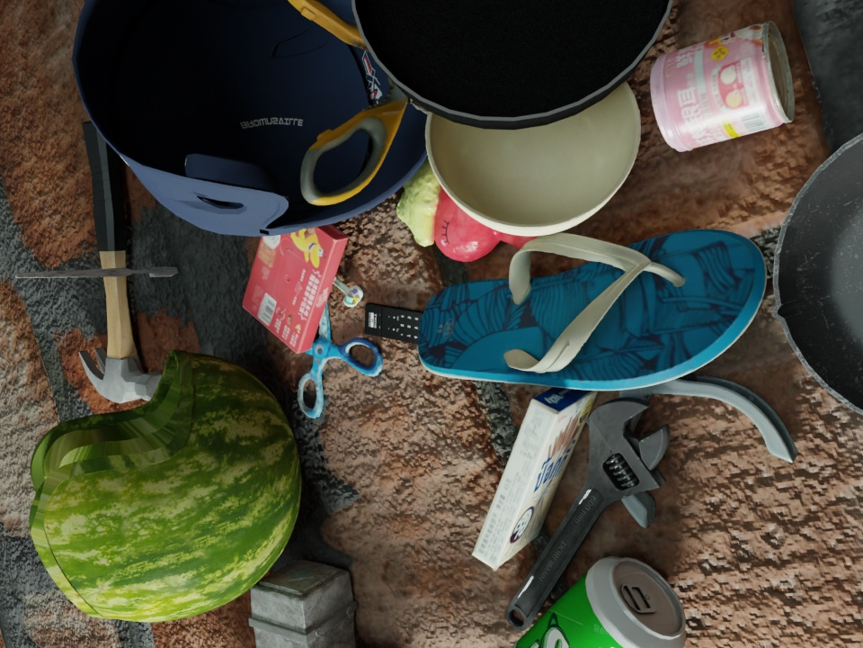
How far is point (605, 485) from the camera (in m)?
0.659
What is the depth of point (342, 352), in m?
0.815
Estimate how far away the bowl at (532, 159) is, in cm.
61.4
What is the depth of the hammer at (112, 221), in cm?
97.3
